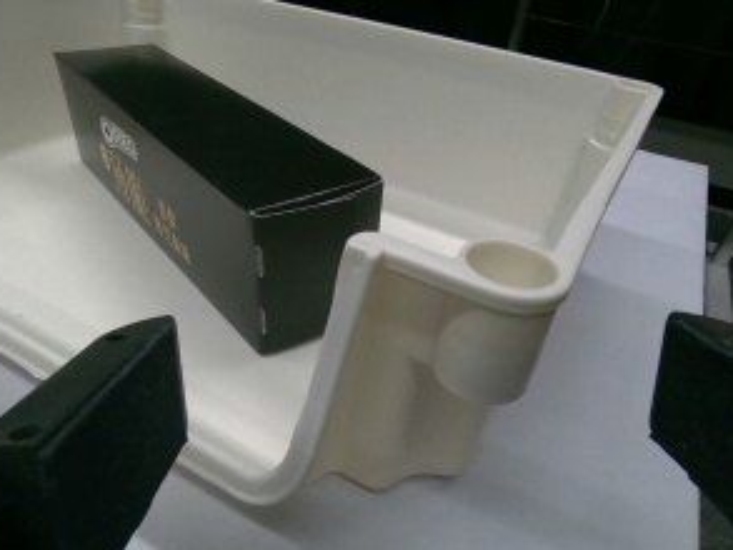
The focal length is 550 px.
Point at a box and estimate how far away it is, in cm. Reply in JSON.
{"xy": [218, 173], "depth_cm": 16.8}
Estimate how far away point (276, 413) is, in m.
0.166
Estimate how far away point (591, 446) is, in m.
0.173
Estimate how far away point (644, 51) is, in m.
1.684
